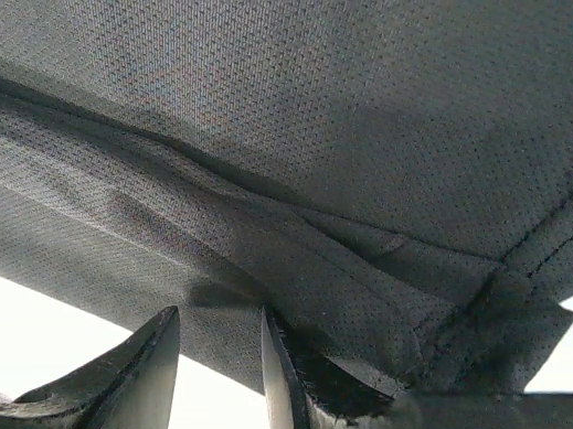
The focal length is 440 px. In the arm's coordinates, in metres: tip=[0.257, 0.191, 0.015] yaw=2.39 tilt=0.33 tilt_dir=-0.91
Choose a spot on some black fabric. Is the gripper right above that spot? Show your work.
Black fabric: at (354, 165)
Spot straight below the gripper: (219, 316)
Error right in the image ≈ 0.033 m
Error up in the image ≈ 0.065 m
Image right, in the arm's axes = (cos(yaw), sin(yaw)) = (cos(2.39), sin(2.39)) = (-0.731, 0.683)
Image up, in the arm's axes = (-sin(yaw), cos(yaw)) = (-0.683, -0.731)
Move = error right × image right + error up × image up = 0.033 × (-0.731, 0.683) + 0.065 × (-0.683, -0.731) = (-0.069, -0.025) m
New position = tip + move = (0.257, 0.191) + (-0.069, -0.025) = (0.188, 0.166) m
Distance to move = √((-0.069)² + (-0.025)²) = 0.073 m
Lined up (within 0.02 m)? 0.073 ≥ 0.02, so no
